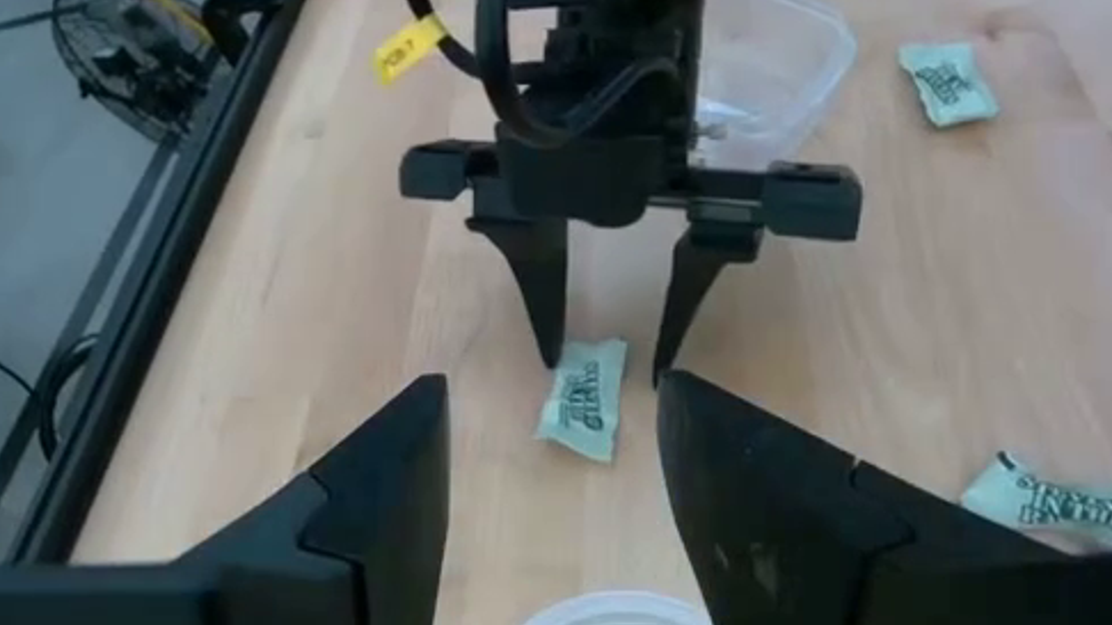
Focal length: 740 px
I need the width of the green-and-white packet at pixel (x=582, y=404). 29mm
